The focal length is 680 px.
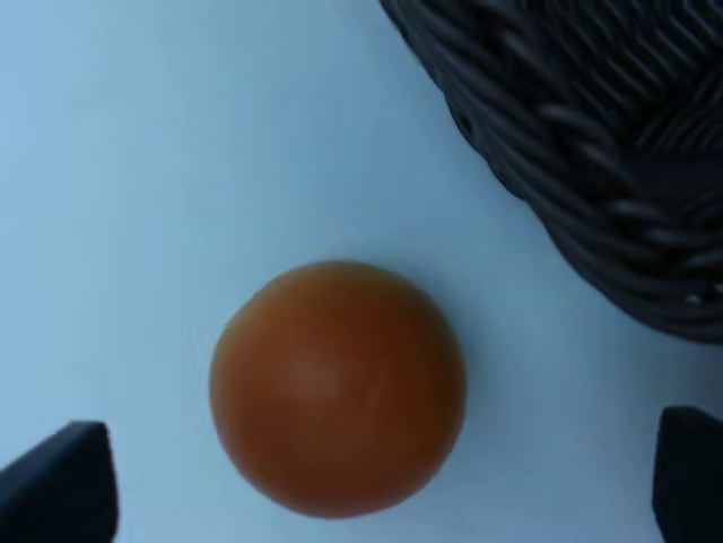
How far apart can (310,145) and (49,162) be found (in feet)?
0.259

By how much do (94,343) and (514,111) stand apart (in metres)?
0.155

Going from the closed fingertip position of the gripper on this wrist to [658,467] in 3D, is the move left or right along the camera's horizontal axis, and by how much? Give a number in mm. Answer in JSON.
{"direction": "right", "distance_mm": 47}

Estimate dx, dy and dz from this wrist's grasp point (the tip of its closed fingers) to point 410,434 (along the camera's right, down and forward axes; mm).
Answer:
(8, 8, 45)

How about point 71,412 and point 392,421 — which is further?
point 71,412

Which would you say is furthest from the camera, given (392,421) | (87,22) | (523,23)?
(87,22)

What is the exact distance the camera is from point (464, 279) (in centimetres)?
21.2

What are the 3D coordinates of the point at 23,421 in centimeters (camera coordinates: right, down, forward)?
(-10.3, 4.4, 21.0)

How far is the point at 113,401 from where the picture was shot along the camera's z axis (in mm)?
211

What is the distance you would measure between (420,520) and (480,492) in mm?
20

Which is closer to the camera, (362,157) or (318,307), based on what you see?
(318,307)

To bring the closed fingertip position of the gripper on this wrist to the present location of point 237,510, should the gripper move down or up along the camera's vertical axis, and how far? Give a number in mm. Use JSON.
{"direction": "down", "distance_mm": 42}

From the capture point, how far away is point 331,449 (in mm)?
162

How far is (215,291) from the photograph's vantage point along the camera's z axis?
21.0cm

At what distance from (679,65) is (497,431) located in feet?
0.381

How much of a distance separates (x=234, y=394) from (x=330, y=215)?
0.220 feet

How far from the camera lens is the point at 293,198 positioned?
8.32 inches

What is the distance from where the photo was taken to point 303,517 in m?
0.214

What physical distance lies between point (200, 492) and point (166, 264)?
0.072 metres

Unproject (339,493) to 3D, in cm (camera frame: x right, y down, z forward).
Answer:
(-0.5, 5.3, 16.6)

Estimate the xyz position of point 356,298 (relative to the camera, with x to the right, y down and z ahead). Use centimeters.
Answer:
(-0.1, 0.5, 16.9)

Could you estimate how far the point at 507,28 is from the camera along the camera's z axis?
105mm

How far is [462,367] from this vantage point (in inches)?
7.26

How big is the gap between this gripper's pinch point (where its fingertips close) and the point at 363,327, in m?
0.049

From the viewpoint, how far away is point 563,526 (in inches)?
8.29

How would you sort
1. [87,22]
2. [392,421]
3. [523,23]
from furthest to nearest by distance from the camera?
[87,22] > [392,421] > [523,23]
